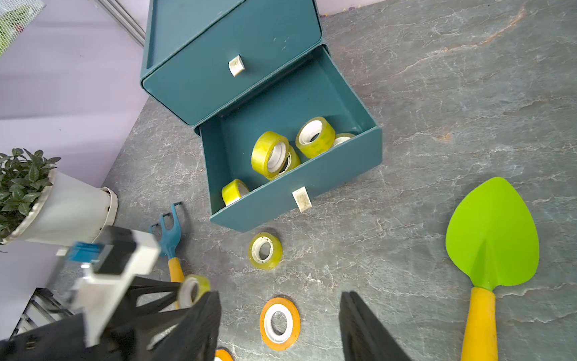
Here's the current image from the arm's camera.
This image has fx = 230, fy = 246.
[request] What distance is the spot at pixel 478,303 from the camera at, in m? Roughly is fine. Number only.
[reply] 0.22
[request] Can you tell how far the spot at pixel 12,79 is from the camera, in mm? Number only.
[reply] 466
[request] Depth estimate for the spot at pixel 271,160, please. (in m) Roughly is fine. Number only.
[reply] 0.24
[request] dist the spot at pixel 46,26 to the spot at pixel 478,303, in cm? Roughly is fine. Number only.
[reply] 93
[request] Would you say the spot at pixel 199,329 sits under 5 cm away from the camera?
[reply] no
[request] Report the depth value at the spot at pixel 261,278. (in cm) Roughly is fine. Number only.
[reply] 33
